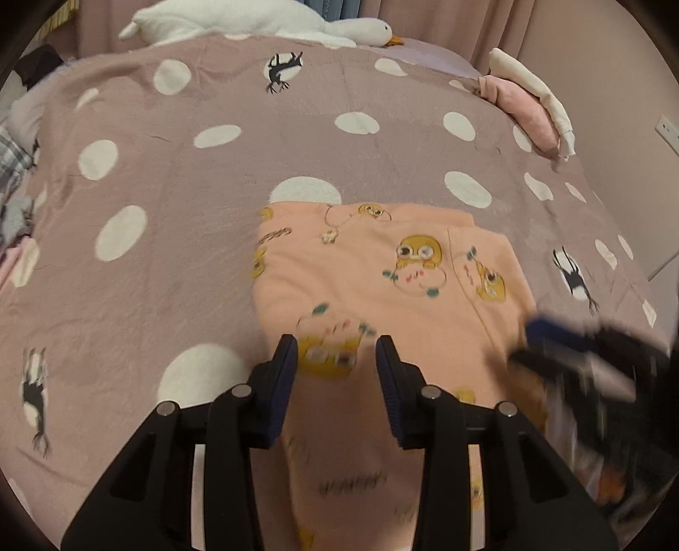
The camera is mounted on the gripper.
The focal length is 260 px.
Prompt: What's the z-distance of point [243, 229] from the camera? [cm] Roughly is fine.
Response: ~21 centimeters

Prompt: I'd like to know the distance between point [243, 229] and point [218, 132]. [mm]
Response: ~200 millimeters

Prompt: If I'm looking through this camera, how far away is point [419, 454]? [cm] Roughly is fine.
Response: ~11 centimeters

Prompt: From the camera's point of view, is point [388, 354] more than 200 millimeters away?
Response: no

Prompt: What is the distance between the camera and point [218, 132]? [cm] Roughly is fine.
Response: ~29 centimeters

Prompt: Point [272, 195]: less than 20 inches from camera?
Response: yes

